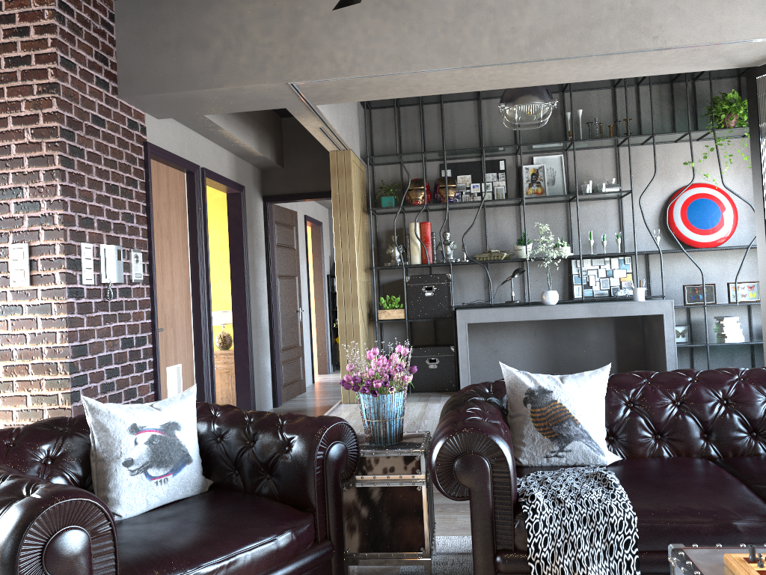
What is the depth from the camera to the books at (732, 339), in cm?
695.0
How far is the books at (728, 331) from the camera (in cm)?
696.5
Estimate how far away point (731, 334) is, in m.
6.942
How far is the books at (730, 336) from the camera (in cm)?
695.3
